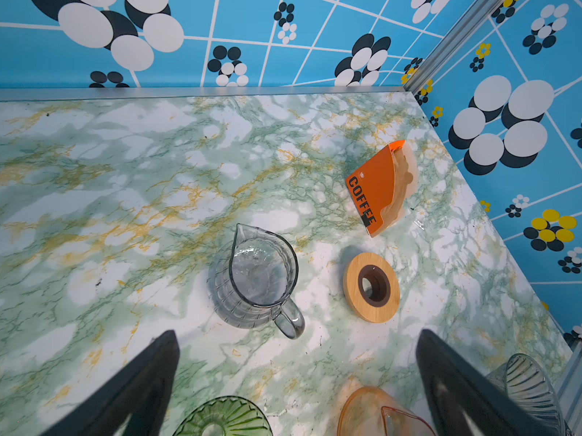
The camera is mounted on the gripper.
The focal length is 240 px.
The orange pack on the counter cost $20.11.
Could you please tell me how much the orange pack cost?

The orange pack cost $20.11.

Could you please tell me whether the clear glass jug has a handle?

Yes, the clear glass jug has a handle.

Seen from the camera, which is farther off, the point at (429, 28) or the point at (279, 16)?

The point at (429, 28)

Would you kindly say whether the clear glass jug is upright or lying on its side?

It is upright.

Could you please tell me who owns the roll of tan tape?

I can't tell from the photo.

